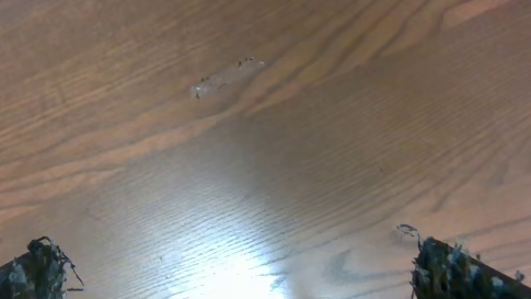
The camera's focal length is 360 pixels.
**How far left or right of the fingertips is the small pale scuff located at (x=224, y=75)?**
left: 0.7 cm

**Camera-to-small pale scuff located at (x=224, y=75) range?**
37.1 cm

